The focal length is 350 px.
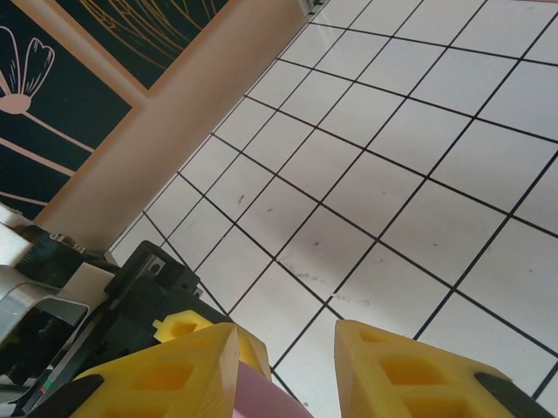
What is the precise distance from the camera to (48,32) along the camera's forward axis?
1.680 feet

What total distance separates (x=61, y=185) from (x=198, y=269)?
0.313 metres

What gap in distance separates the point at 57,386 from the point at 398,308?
0.318 metres

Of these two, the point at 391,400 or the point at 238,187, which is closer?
the point at 391,400

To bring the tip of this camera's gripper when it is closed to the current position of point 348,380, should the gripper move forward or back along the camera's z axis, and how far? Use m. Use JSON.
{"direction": "back", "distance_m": 0.017}

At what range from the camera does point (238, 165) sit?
0.594 m

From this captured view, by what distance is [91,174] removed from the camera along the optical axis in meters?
0.640

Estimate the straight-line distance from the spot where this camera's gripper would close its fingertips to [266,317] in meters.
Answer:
0.362

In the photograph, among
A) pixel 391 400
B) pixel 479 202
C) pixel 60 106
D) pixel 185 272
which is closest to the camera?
pixel 391 400

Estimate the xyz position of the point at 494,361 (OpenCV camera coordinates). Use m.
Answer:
(0.199, 0.137, 0.314)

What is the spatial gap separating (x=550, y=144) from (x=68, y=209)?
745 millimetres

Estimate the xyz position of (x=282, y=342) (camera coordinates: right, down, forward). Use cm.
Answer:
(0.5, 15.7, 41.5)

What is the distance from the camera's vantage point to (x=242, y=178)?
1.891ft

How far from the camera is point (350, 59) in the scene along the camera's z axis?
23.07 inches

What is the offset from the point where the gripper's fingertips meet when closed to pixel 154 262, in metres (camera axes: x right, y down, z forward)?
(-0.070, -0.007, 0.094)

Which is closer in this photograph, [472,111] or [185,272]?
[185,272]

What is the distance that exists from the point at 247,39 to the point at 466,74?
0.443m

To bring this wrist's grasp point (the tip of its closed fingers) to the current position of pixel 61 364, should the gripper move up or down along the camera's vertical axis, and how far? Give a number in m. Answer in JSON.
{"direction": "down", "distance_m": 0.037}

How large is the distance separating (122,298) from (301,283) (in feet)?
0.967

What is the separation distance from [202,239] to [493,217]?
1.316 feet

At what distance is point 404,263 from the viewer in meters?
0.391

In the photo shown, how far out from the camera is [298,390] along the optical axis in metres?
0.382

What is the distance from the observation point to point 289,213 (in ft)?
1.634

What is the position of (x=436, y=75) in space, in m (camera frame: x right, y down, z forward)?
(0.226, -0.197, 0.489)

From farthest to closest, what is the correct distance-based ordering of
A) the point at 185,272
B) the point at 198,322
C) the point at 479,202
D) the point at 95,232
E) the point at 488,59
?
the point at 95,232 → the point at 488,59 → the point at 479,202 → the point at 185,272 → the point at 198,322

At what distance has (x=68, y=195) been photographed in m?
0.630

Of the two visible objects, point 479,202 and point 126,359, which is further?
point 479,202
